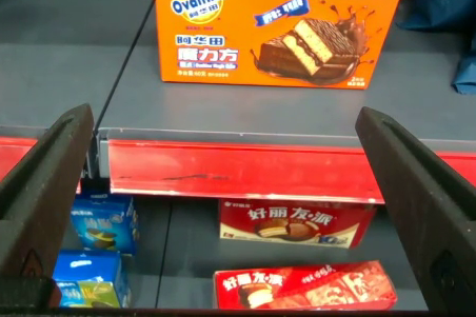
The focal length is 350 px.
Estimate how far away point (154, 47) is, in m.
0.357
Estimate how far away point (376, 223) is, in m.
0.672
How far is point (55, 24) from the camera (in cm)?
40.5
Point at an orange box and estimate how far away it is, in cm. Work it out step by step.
Position in the image: (281, 16)
Opposite edges: (156, 12), (391, 19)
Size in pixels = √((391 − 156)² + (19 − 12)²) = 235 px
Real size ≈ 18.1 cm
Depth = focal length × real size ÷ size in pixels = 350 × 18.1 ÷ 235 = 27.0 cm
